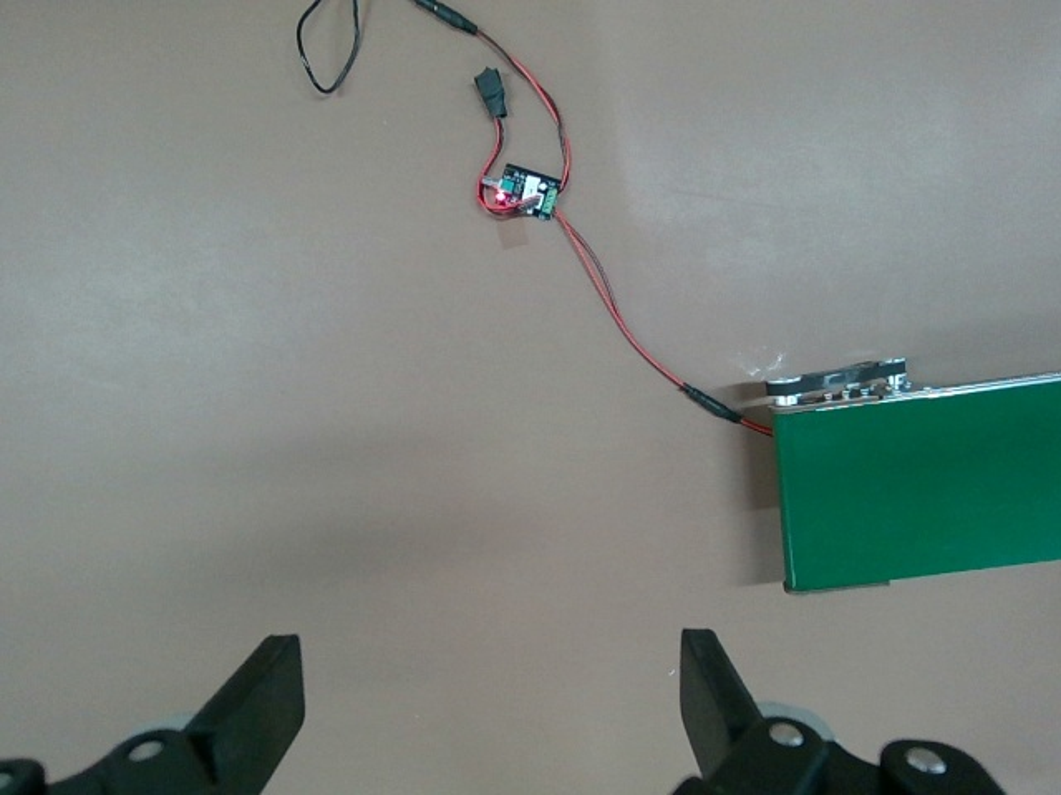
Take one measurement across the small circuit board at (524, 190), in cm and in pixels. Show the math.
Real size ≈ 4.9 cm
Endpoints: (501, 182), (556, 201)
Size in pixels = √((556 - 501)² + (201 - 182)²) = 58 px
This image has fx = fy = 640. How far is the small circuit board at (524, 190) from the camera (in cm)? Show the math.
Depth = focal length × real size / size in pixels = 640 × 4.9 / 58 = 54.1 cm
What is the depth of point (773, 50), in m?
0.526
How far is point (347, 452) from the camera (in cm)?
58.8
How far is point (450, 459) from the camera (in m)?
0.586
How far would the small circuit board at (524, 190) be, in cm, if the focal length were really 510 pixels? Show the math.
Depth = focal length × real size / size in pixels = 510 × 4.9 / 58 = 43.1 cm
